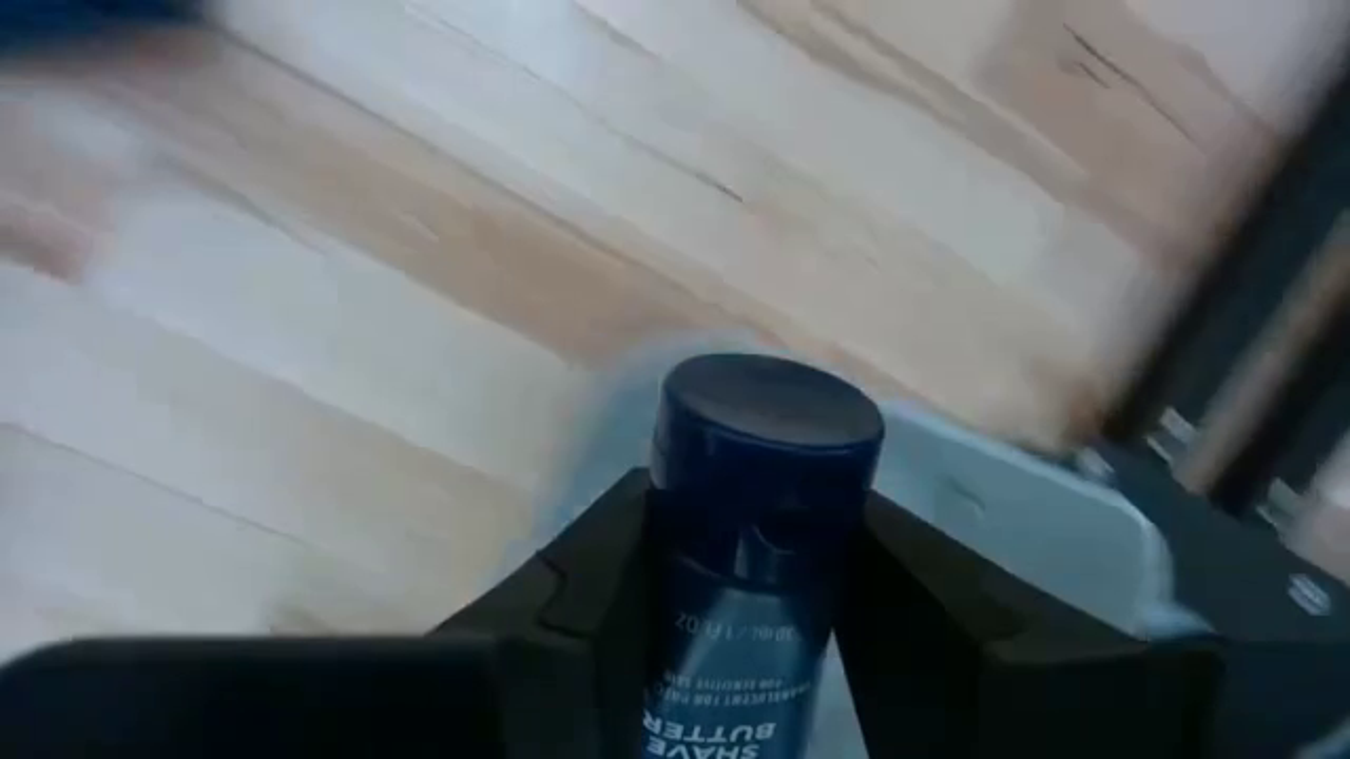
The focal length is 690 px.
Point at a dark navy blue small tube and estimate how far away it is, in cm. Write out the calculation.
Position in the image: (743, 553)
Edge pixels: (655, 552), (844, 569)
Size in the image = sqrt((844 - 655)^2 + (569 - 552)^2) = 190 px
Real size ≈ 2.3 cm
Depth = focal length * real size / size in the image = 690 * 2.3 / 190 = 8.4 cm
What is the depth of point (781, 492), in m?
0.079
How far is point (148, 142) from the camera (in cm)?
17.8
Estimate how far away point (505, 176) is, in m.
0.193
